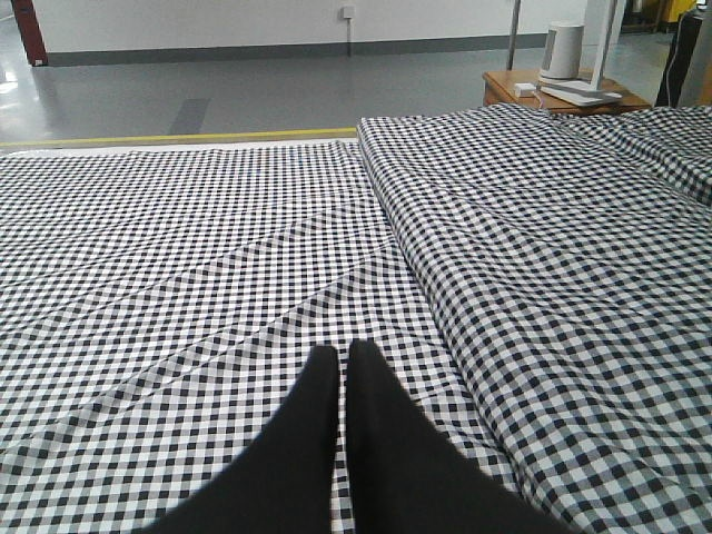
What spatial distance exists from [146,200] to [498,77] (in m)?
1.407

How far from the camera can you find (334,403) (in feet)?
0.305

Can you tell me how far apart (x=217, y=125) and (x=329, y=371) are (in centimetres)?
345.2

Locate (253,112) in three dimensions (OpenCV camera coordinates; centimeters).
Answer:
(-61.0, -86.1, 358.0)

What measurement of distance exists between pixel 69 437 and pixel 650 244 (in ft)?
2.702

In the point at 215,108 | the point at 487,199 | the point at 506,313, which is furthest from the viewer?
the point at 215,108

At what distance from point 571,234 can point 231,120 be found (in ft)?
9.535

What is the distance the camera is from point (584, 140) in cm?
120.5

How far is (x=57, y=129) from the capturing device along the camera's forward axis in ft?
11.326

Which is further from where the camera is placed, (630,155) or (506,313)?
(630,155)

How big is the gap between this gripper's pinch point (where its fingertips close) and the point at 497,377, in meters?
0.555

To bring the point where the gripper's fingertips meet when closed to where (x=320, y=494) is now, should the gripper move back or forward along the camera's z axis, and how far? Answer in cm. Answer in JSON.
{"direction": "back", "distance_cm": 5.4}

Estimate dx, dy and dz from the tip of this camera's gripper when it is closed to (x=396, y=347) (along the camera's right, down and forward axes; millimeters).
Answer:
(70, 116, 660)

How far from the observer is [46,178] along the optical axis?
1.340 metres

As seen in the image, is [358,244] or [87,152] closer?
[358,244]

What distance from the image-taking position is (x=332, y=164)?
1.384m

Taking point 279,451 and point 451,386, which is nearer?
point 279,451

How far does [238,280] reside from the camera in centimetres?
93.5

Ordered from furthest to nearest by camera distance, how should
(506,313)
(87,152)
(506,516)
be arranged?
(87,152)
(506,313)
(506,516)

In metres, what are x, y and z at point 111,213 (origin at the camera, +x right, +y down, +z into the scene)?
(-0.501, -0.068, 1.175)

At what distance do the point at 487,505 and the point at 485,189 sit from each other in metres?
1.019

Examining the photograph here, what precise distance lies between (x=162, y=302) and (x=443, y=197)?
0.521 meters

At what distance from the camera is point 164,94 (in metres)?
4.012

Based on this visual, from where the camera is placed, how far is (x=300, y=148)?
1476mm

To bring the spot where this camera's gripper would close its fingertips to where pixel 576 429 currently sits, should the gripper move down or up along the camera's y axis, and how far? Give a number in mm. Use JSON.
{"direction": "down", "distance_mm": 149}

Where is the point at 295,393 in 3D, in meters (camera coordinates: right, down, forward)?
(-0.008, 0.025, 0.091)

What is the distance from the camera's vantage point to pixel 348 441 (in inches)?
4.05
